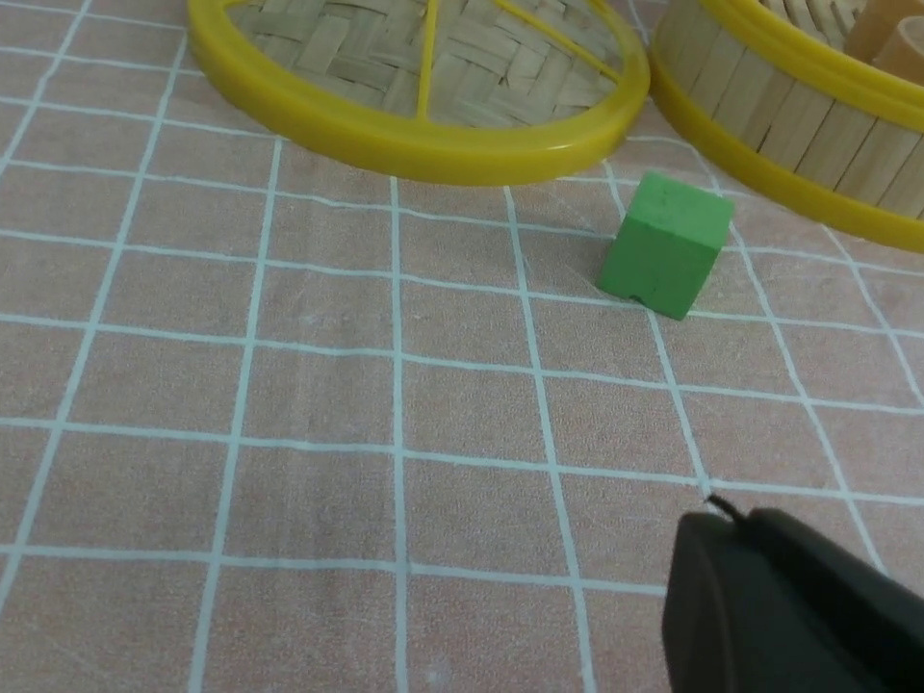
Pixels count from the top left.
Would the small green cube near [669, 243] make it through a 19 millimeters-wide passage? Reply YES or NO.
NO

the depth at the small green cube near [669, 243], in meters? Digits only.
0.304

